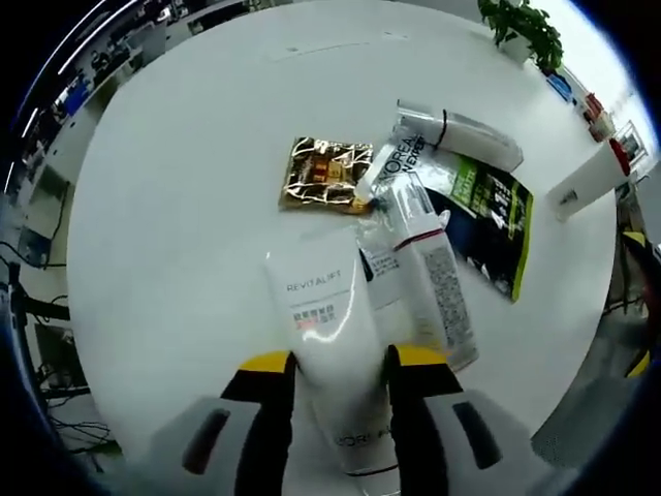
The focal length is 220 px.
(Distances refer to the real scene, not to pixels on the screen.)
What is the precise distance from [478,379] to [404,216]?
0.135 meters

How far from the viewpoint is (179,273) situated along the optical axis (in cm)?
13.6

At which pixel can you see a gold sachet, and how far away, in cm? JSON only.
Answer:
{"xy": [325, 174], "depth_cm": 15.2}

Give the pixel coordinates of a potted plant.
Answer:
(527, 31)

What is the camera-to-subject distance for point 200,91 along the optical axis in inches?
7.95

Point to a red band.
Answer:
(418, 238)

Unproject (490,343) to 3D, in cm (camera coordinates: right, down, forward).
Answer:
(11.7, 7.2, 12.2)

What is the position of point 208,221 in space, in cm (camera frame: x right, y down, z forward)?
(-9.7, -2.0, 14.7)

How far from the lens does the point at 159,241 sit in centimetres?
14.3

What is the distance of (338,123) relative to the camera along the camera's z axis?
172mm

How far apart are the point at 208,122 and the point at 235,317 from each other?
203mm

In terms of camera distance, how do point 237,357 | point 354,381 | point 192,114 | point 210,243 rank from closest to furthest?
point 354,381
point 237,357
point 210,243
point 192,114

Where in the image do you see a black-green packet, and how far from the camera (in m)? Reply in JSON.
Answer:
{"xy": [491, 212], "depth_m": 0.145}

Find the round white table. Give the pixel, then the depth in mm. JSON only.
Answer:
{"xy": [176, 238], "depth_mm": 144}

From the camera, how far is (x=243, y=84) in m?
0.198

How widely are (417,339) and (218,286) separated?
13.6 cm

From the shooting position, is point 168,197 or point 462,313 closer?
point 462,313

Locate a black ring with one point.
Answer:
(445, 127)

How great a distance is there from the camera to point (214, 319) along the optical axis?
12.8 centimetres

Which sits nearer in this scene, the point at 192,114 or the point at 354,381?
the point at 354,381

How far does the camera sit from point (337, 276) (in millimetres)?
122

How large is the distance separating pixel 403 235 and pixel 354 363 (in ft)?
0.237

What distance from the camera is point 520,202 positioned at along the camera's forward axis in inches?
5.92
